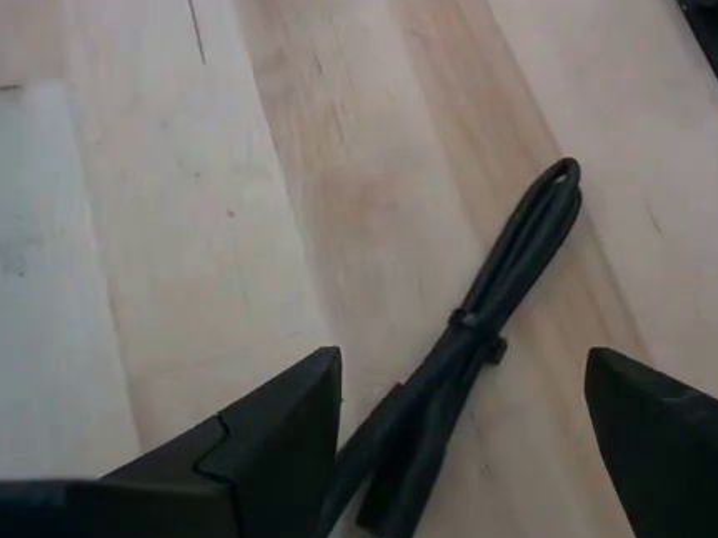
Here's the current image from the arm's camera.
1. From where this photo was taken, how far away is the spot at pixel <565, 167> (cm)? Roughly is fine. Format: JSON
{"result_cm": 14}
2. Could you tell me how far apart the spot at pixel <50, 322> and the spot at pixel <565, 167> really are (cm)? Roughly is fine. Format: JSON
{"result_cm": 13}
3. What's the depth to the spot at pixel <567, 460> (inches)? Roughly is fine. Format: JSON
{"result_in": 5}
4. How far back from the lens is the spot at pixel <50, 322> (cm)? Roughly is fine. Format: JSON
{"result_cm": 12}
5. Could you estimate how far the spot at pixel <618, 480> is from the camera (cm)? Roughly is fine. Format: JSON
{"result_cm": 9}
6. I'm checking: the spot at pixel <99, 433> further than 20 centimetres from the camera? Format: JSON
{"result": false}
